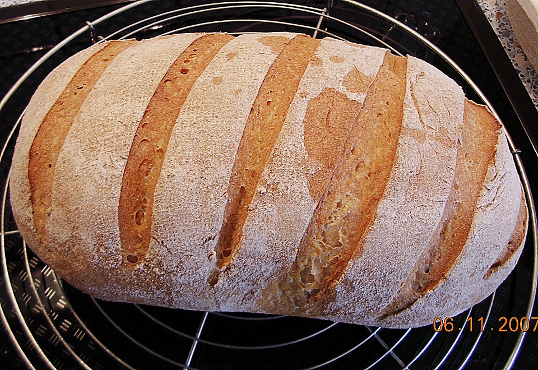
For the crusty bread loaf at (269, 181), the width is 15.9 centimetres.
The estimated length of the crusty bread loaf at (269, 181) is 29.0 centimetres.
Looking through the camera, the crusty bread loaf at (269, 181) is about 32.2 centimetres away.
